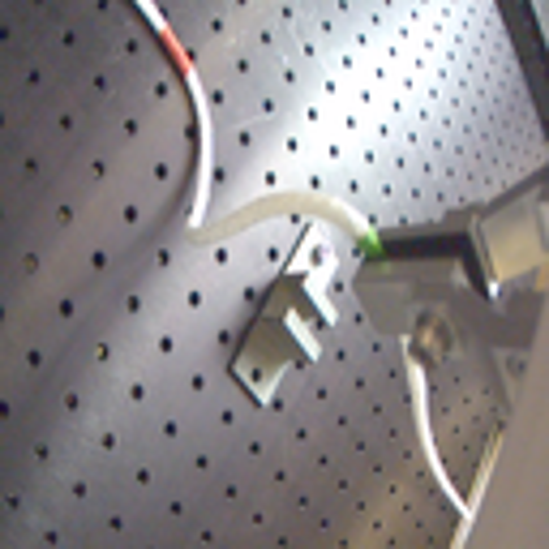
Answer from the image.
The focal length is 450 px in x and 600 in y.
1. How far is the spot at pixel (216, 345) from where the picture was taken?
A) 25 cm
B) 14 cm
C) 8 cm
A
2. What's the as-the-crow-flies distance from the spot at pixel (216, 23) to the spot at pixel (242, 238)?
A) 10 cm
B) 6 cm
A
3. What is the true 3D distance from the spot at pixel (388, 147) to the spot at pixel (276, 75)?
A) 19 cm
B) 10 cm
B
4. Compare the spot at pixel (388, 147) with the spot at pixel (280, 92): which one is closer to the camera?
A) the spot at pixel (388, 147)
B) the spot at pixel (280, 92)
B
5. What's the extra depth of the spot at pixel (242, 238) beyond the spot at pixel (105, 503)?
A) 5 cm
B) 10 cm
A
